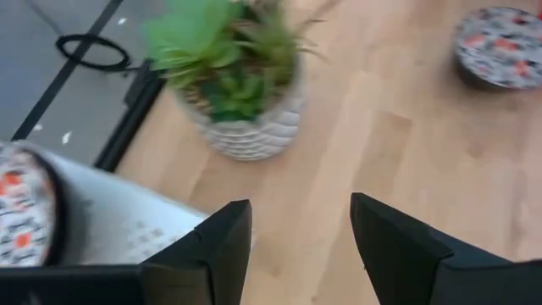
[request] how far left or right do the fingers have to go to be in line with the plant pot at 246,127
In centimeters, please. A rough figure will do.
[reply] About 3 cm left.
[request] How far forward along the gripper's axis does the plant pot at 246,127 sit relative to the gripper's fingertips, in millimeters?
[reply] About 142 mm along the axis.
